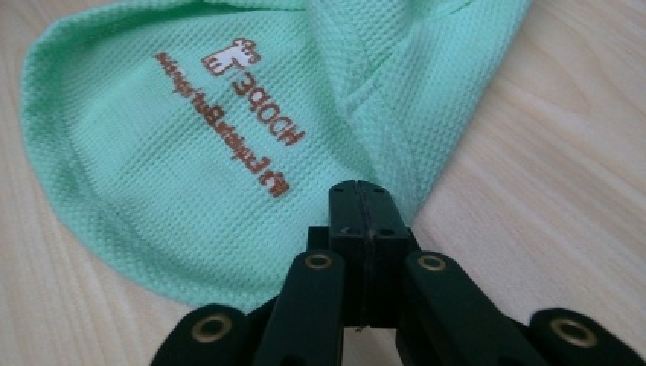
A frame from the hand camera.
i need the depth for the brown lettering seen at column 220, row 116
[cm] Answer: It's 11.5 centimetres away.
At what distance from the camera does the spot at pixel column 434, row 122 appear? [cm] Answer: Somewhere near 10.0 centimetres.
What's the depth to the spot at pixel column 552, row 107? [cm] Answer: Looks like 12.4 centimetres.
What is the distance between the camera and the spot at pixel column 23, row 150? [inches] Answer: The depth is 5.0 inches.
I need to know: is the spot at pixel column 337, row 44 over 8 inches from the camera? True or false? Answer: false
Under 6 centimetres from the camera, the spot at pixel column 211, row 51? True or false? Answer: false
